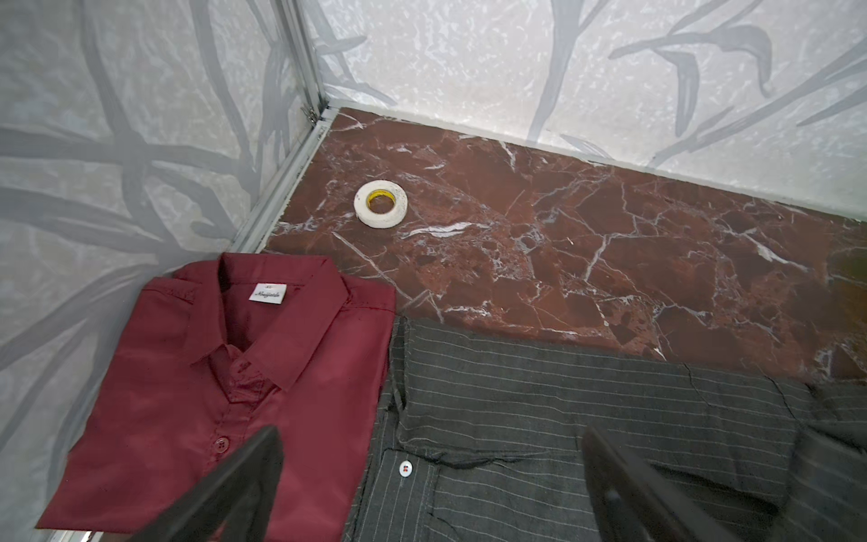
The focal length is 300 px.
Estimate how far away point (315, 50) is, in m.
0.493
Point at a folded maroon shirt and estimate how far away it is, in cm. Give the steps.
Position in the image: (225, 375)
Endpoints: (101, 386), (377, 406)
Span in the image = sqrt((377 - 101)**2 + (406 - 386)**2) = 277 px
Real span ~ 26.3 cm
Depth = focal length * real span / span in the image = 300 * 26.3 / 277 = 28.5 cm
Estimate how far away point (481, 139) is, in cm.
50.4
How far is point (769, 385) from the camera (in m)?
0.329
